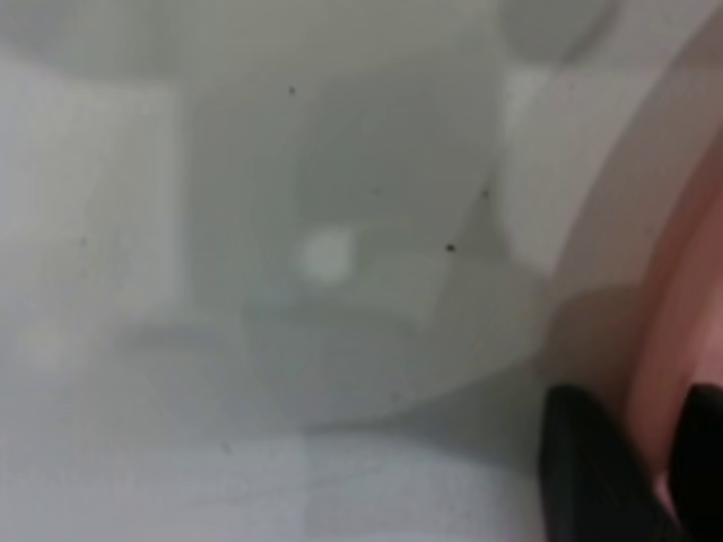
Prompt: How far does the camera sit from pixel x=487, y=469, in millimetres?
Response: 125 millimetres.

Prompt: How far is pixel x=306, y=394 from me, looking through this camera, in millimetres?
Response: 115 millimetres.

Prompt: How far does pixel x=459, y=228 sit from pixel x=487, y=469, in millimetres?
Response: 45 millimetres.

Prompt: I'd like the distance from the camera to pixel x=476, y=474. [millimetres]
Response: 125 millimetres.

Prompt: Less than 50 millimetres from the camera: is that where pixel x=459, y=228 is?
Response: No.

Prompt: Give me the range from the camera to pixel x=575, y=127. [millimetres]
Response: 110 millimetres.

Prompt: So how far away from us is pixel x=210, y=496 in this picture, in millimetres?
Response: 117 millimetres.

